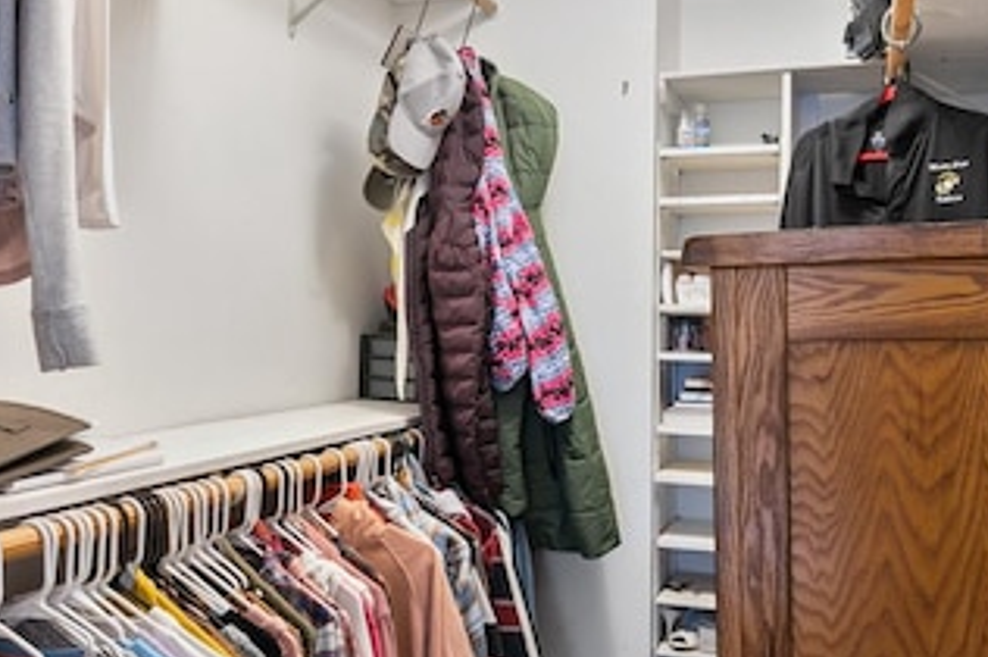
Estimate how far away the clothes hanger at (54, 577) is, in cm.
106.6
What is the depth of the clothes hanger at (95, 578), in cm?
113.2
